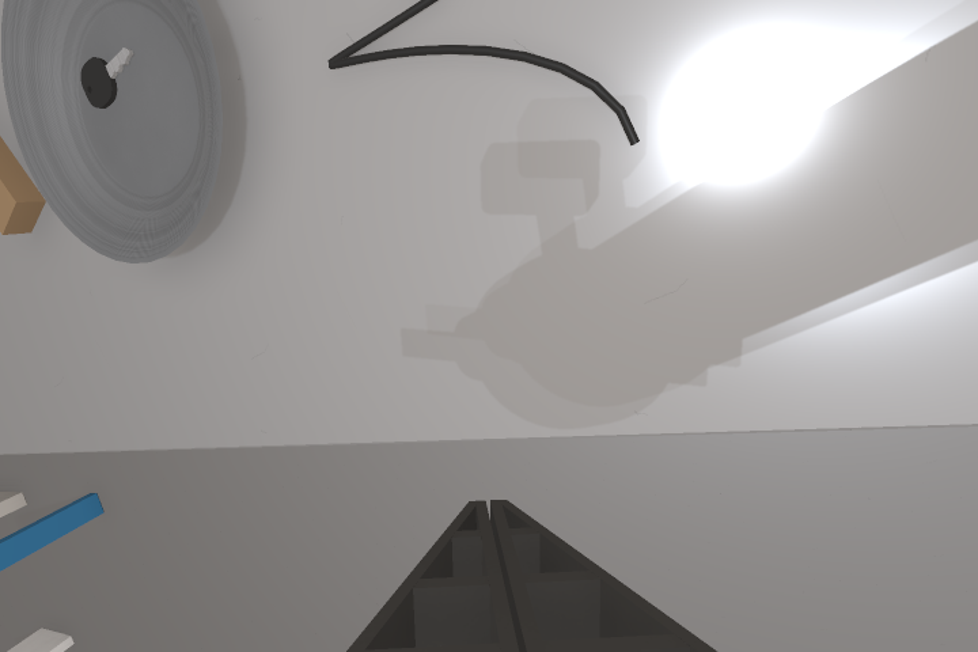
Measured sideways from the fingers, the position of the key is 217mm left.
Depth-wise, along the approach, the plate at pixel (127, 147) lies in front of the fingers by 225mm.
The plate lies to the gripper's left.
